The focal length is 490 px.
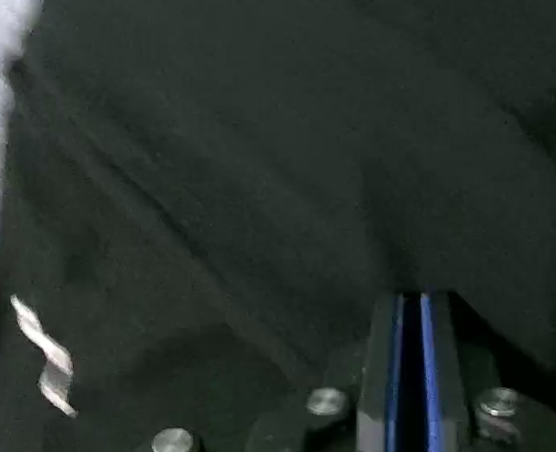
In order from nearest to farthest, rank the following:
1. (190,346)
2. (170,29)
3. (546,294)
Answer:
(546,294)
(190,346)
(170,29)

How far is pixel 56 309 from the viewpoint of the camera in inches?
9.08

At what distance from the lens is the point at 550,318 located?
10.0cm

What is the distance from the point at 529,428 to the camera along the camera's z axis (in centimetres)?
6.3

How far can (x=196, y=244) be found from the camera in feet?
0.557

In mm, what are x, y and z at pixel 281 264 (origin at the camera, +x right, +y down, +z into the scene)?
(1, 11, 145)

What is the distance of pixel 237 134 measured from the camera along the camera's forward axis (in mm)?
161

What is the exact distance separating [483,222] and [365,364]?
49 millimetres

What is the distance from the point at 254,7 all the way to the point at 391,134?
0.262ft

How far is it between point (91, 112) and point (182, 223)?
0.090 metres

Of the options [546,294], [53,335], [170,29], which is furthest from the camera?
[53,335]

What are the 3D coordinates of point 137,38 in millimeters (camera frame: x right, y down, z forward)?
(-70, -83, 211)

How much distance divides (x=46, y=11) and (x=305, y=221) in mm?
254

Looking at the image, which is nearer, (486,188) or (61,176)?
(486,188)

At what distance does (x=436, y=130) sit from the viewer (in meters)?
0.120

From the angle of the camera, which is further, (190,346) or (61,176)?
(61,176)

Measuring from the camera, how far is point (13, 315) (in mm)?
264

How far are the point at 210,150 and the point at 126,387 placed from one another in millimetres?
104

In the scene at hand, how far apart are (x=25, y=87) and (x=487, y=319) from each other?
29.3 centimetres

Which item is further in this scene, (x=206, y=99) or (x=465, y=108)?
(x=206, y=99)

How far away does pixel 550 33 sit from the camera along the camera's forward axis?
0.346ft

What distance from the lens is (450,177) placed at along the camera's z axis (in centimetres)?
11.6

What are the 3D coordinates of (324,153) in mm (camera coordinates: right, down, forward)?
(13, -21, 139)
